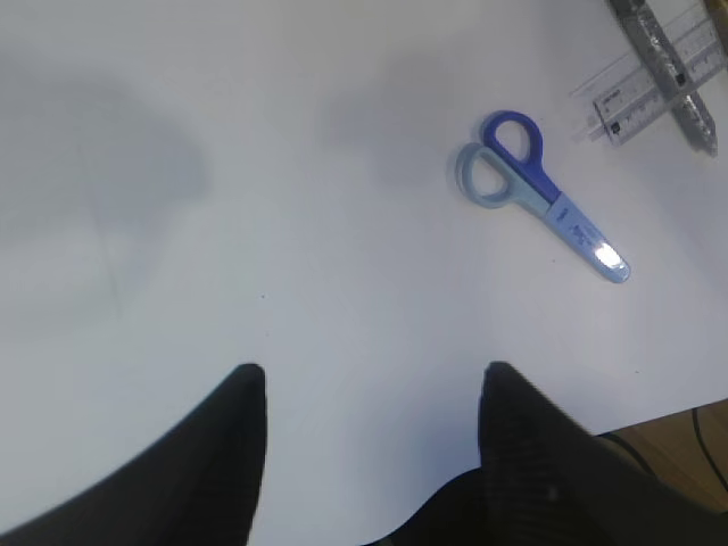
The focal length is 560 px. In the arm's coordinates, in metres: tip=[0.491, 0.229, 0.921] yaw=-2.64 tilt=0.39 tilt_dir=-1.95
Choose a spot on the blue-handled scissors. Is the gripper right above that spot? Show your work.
Blue-handled scissors: at (535, 193)
Where the gripper would land: (278, 290)
Offset right in the picture ≈ 0.127 m
Offset up in the picture ≈ 0.042 m
Picture right, in the arm's axes = (cos(yaw), sin(yaw)) = (cos(-2.64), sin(-2.64)) = (-0.877, -0.481)
Picture up, in the arm's axes = (-sin(yaw), cos(yaw)) = (0.481, -0.877)
Move = offset right × picture right + offset up × picture up = 0.127 × (-0.877, -0.481) + 0.042 × (0.481, -0.877) = (-0.091, -0.098) m
Target = tip + move = (0.491, 0.229) + (-0.091, -0.098) = (0.400, 0.131) m
Length of the move = √((-0.091)² + (-0.098)²) = 0.134 m
Lined up (within 0.02 m)? 0.134 ≥ 0.02, so no
